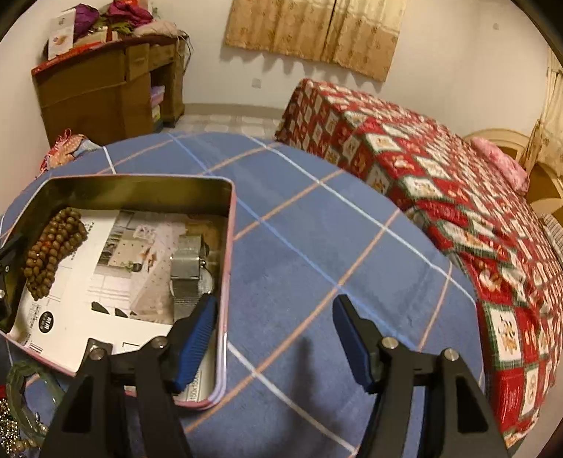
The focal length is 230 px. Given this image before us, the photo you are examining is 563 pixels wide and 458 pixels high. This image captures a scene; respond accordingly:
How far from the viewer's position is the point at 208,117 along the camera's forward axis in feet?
6.069

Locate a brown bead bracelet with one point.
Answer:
(53,253)

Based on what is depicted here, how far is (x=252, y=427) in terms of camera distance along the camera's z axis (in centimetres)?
9.4

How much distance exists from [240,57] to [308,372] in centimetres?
219.5

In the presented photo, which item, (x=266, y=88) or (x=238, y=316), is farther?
(x=266, y=88)

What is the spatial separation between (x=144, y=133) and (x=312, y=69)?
1.586m

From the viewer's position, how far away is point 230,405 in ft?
0.333

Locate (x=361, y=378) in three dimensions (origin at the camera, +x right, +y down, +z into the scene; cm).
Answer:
(3.0, 5.5, 6.7)

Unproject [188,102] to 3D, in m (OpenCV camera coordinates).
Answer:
(-0.878, -1.228, 1.799)

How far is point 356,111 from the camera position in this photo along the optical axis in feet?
2.126

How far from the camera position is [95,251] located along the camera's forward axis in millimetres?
144

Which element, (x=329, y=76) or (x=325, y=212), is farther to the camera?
(x=329, y=76)

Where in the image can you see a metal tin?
(132, 183)

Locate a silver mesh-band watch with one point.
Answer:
(187,273)

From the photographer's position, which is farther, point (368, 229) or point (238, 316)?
point (368, 229)

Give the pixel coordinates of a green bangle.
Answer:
(21, 391)

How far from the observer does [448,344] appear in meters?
0.139

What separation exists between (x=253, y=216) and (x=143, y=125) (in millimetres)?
1214

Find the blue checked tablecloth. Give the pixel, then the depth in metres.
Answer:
(316, 247), 0.197 metres

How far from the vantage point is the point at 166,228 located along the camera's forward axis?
0.177 meters

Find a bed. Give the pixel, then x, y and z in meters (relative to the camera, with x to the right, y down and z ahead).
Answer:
[445,181], at (0.363, -0.109, 0.395)

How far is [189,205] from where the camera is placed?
0.600 feet

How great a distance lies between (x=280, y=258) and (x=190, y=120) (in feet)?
6.701
